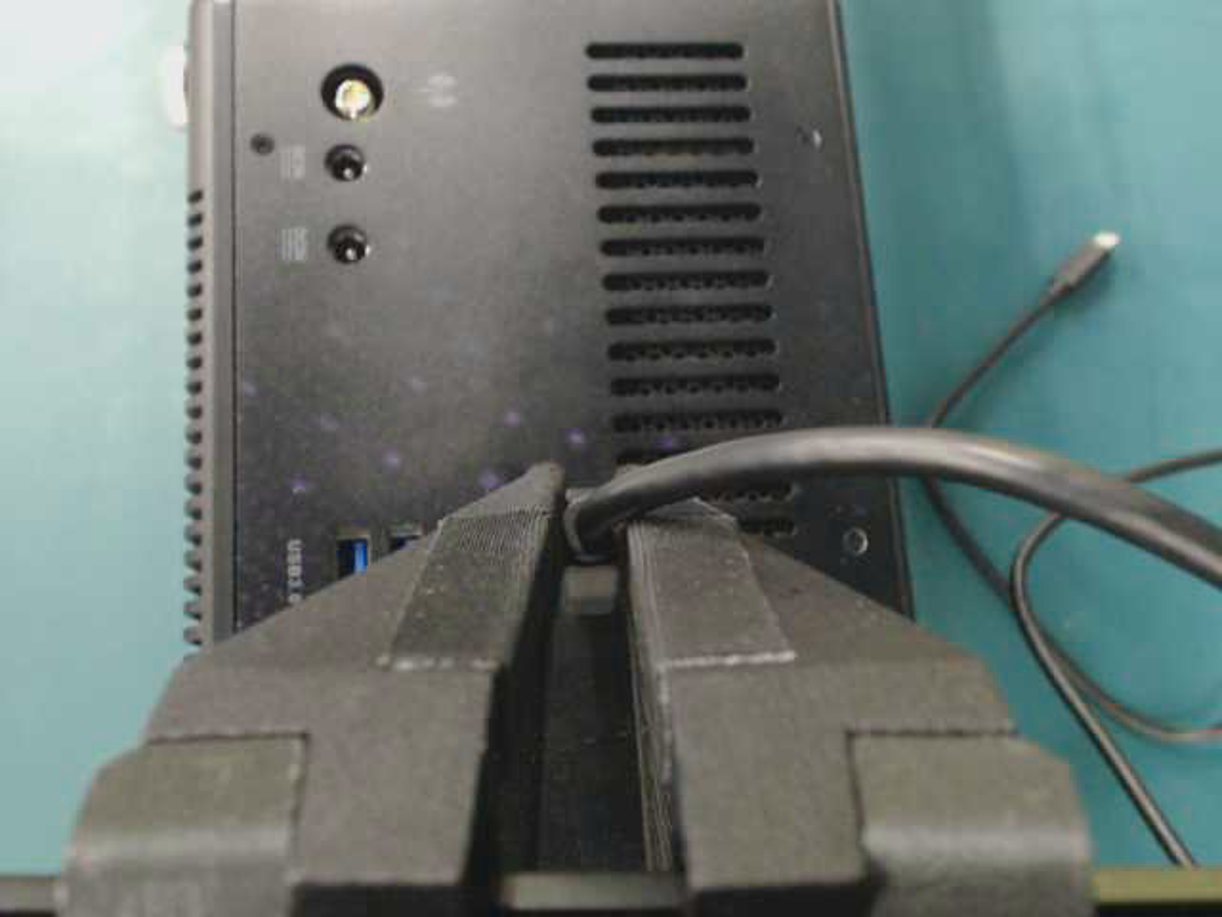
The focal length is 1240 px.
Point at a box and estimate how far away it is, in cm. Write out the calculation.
Location: (533, 287)
Opposite edges: (189, 319), (875, 319)
Span in pixels = 875 - 189 = 686 px
True span: about 12.0 cm
Depth = focal length * true span / span in pixels = 1240 * 12.0 / 686 = 21.7 cm
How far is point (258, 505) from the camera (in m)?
0.203
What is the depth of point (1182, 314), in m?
0.440
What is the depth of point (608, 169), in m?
0.222
